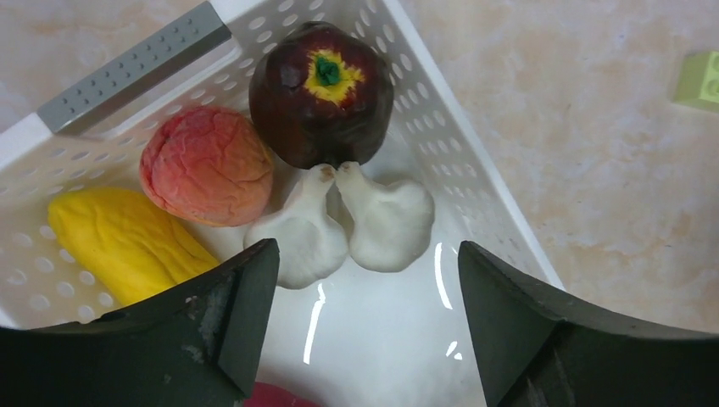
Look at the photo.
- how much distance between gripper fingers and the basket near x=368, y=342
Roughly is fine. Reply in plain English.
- Distance from the claw tips to the basket near x=368, y=342 is estimated at 5 in.
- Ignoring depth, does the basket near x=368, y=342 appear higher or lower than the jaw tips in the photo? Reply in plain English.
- In the photo, the basket near x=368, y=342 appears lower than the jaw tips.
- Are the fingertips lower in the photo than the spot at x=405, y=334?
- No.
